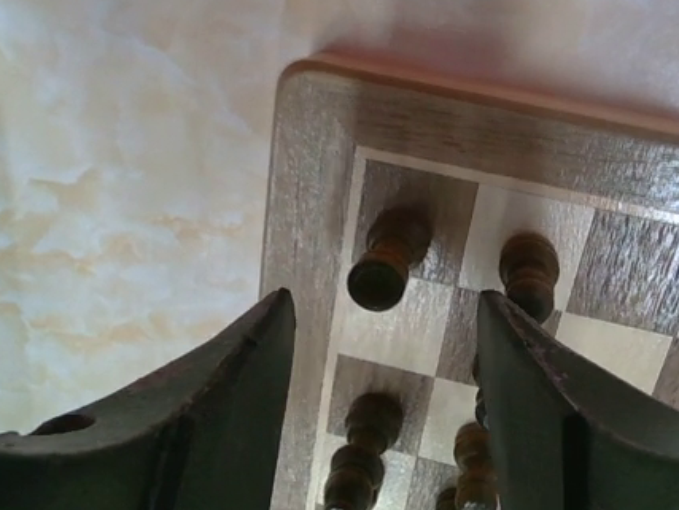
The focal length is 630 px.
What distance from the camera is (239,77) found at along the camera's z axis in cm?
18.9

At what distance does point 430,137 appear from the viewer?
0.510 feet

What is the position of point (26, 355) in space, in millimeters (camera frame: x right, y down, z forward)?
(-122, 39, 259)

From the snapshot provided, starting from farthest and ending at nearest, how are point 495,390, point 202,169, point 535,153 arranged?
1. point 202,169
2. point 535,153
3. point 495,390

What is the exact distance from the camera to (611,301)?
0.522 feet

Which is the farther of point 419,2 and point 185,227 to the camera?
point 185,227

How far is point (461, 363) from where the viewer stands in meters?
0.179

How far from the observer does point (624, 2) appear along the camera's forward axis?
0.152 m

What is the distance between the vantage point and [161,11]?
0.616 feet

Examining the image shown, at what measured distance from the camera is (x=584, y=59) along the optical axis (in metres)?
0.160

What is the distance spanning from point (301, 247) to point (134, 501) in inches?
4.80

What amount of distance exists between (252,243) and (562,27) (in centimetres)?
11.8

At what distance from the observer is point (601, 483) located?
0.199 feet

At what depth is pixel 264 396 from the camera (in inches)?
4.52

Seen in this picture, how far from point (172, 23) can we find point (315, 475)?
151 mm

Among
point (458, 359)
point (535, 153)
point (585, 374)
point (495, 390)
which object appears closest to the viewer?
point (585, 374)

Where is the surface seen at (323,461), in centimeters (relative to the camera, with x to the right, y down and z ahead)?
(-0.5, 6.7, 20.8)

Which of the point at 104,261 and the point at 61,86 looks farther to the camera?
the point at 104,261

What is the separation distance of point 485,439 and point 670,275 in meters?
0.070

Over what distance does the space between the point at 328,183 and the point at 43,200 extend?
11.6 cm

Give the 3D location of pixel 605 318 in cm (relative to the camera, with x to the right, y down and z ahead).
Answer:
(7.1, 1.7, 16.2)

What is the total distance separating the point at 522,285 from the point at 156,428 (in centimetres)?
9.2

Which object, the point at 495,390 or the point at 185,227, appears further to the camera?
the point at 185,227
